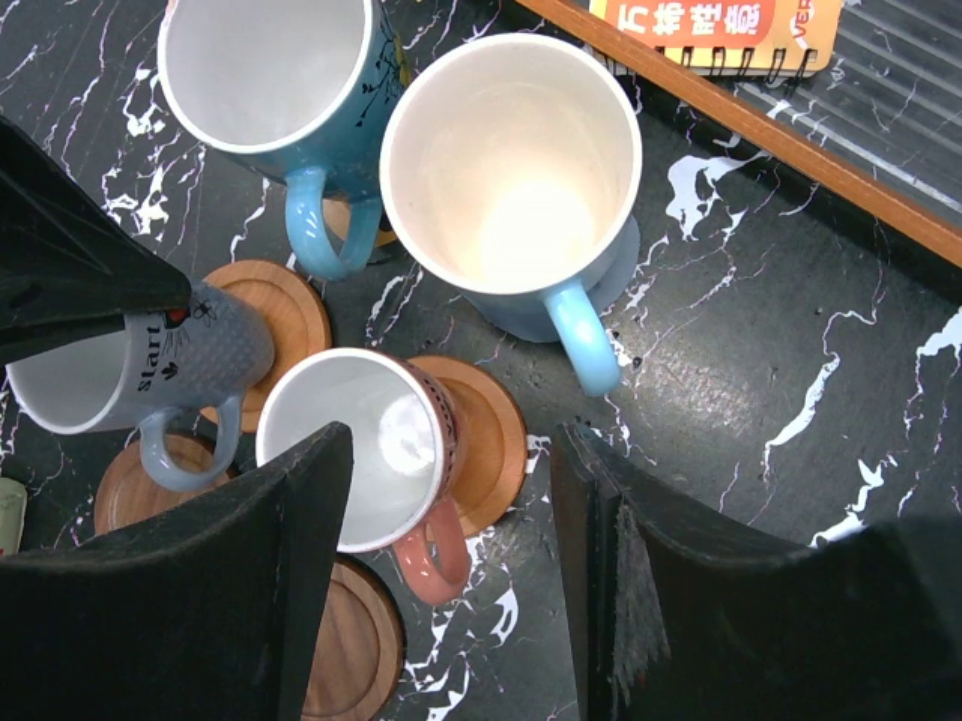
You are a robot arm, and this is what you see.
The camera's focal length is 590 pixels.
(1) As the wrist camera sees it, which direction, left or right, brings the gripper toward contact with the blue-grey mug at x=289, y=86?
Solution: left
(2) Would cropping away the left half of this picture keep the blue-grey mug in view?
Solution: no
